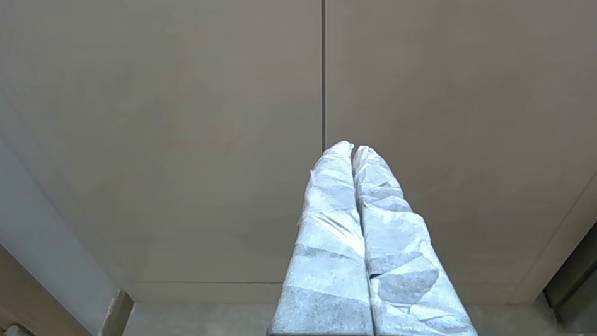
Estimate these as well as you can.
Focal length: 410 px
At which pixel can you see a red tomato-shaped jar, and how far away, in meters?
I can't see the red tomato-shaped jar here.
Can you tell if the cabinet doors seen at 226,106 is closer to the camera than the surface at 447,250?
Yep.
